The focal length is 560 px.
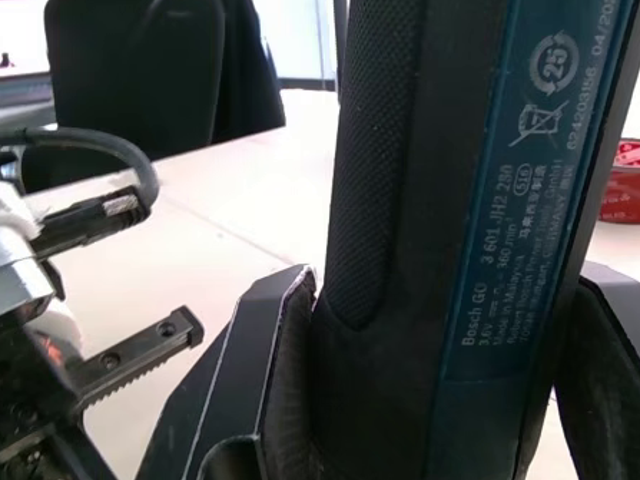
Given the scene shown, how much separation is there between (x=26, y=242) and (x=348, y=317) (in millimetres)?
84

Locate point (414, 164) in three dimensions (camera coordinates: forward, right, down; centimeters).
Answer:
(6.3, 1.1, -0.9)

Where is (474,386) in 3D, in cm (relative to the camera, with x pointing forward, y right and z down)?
(6.9, 2.0, 1.9)

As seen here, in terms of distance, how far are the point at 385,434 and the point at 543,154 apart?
1.64 inches

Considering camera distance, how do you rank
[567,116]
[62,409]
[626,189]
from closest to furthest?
[567,116] → [62,409] → [626,189]

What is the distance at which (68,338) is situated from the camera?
182mm

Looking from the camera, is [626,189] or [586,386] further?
[626,189]

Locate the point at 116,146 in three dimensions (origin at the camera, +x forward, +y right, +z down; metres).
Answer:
(0.197, -0.068, -0.031)

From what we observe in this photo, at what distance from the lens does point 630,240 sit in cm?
37.4

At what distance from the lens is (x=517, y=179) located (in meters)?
0.061

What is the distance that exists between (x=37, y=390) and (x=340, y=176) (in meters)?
0.123

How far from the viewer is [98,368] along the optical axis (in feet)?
0.570

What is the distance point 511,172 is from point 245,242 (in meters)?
0.412

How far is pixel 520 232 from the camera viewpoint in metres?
0.063

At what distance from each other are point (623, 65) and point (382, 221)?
3.2 cm

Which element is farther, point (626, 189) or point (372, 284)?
point (626, 189)

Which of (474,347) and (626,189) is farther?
(626,189)

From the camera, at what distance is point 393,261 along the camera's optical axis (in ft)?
0.218

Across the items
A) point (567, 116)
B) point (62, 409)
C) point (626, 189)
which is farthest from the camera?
point (626, 189)

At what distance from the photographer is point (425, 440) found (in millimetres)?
73

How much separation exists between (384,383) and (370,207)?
2.3 cm

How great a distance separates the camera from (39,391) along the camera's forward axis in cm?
15.4

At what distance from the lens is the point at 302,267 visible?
0.294 ft
